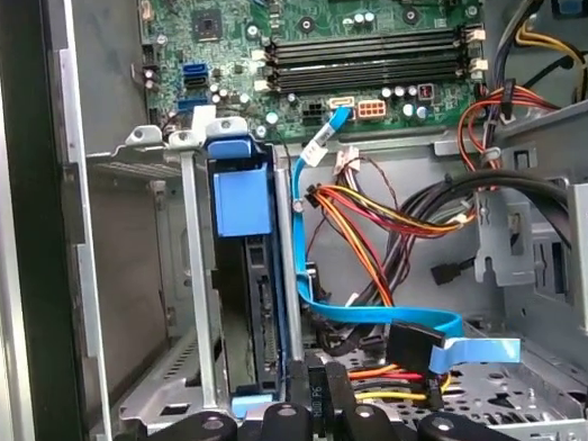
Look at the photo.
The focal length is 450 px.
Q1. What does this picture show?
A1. It shows the inside of a desktop computer case, with a green circuit board, cables and metal brackets, seen from above a dark gripper.

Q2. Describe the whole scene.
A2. An opened metal computer case fills most of the view, with a green circuit board holding dark memory slots at the top. Below it are a metal drive bay with blue plastic parts, a flat blue cable, and bundles of black, red, orange and yellow wires. Part of a black gripper reaches in from the bottom edge.

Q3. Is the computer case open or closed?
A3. The case is open, with its insides showing.

Q4. how far past the point at (252, 306) is the spot at (478, 307), depth-wise
Reply in plain English.
A4. 15.2 cm.

